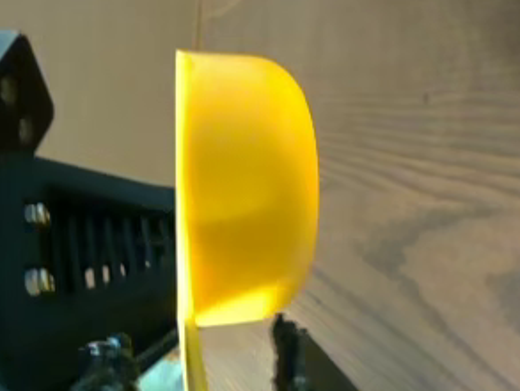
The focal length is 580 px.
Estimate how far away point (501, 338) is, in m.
0.242
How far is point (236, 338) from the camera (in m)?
0.577
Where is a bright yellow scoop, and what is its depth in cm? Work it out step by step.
Pixel: (245, 127)
Edge pixels: (178, 277), (304, 277)
Apparent size = 304 − 178 = 126 px
True size ≈ 2.4 cm
Distance = focal length × true size / apparent size = 580 × 2.4 / 126 = 11.0 cm
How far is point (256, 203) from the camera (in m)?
0.102
